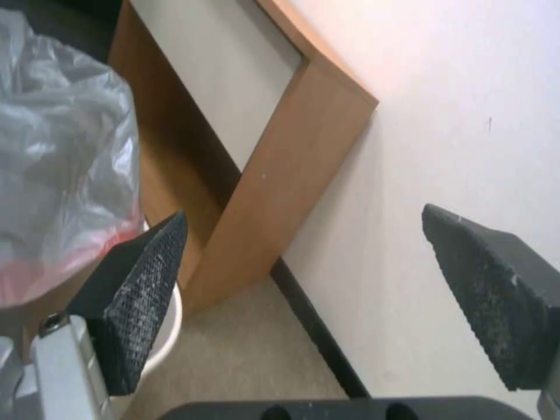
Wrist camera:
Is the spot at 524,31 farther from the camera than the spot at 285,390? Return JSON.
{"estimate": false}
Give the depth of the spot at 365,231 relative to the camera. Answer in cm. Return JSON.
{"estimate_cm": 65.9}
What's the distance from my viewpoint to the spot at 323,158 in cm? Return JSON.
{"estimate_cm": 57.0}
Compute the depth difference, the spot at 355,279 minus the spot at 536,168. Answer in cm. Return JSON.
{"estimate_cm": 21.0}
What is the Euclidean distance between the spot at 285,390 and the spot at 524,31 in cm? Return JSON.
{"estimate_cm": 68.0}
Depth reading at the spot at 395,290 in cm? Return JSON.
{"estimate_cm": 63.2}
